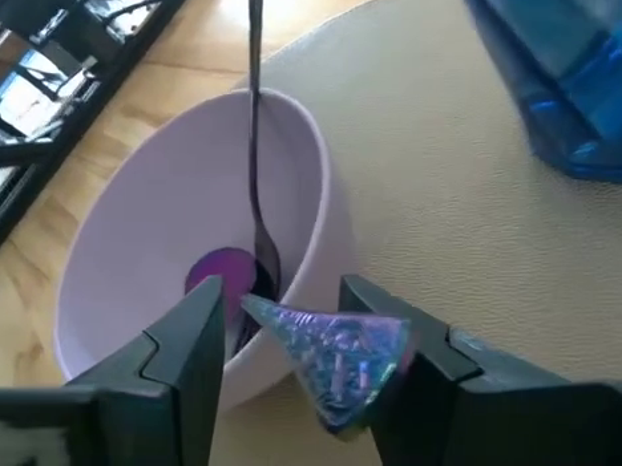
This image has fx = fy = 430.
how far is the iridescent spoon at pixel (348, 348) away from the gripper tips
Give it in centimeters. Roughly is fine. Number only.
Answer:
4
